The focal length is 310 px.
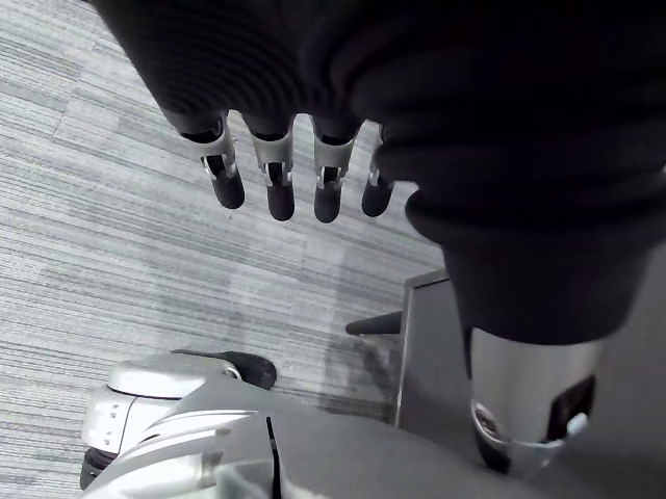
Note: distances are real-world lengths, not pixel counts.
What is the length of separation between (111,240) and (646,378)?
2.158 ft

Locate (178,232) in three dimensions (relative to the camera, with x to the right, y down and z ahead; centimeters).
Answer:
(-28.6, -4.8, 55.4)

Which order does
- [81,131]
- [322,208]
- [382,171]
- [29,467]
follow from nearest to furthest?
[382,171], [322,208], [29,467], [81,131]

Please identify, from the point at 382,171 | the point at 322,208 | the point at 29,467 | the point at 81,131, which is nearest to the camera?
the point at 382,171

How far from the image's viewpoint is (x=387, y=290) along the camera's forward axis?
2.255 feet

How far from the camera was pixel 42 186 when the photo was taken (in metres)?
0.490

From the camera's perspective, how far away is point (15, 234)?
0.466 meters

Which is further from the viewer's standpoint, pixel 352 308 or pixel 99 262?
pixel 352 308

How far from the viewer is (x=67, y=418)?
1.485 ft

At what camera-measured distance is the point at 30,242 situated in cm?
47.2

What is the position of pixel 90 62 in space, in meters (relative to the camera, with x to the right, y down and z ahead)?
(-0.439, -0.345, 0.546)

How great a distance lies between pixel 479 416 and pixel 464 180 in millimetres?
57

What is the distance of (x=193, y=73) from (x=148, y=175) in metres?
0.581

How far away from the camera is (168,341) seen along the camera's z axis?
51.8 centimetres

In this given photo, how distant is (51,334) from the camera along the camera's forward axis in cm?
46.3

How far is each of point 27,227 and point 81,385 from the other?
25.3 centimetres

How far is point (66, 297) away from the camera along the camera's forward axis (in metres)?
0.477

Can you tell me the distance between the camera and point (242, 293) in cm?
57.5

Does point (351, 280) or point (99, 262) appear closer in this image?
point (99, 262)

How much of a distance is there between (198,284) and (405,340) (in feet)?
1.195

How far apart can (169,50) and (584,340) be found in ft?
0.317

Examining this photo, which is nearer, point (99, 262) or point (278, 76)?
point (278, 76)

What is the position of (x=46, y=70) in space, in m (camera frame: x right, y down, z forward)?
(-0.493, -0.318, 0.517)
